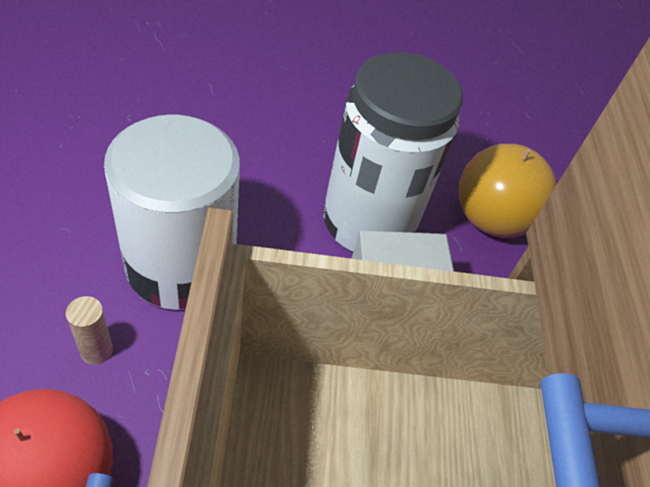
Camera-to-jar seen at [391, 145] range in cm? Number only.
38.5

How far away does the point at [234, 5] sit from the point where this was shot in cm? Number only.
63.7

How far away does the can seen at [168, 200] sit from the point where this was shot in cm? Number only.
34.5

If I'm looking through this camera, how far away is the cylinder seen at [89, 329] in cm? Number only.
36.7

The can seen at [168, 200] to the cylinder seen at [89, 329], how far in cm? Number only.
9.0

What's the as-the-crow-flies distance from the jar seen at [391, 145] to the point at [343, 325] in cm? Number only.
10.9

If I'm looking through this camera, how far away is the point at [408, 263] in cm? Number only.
40.7

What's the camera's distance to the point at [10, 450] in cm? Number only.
30.1

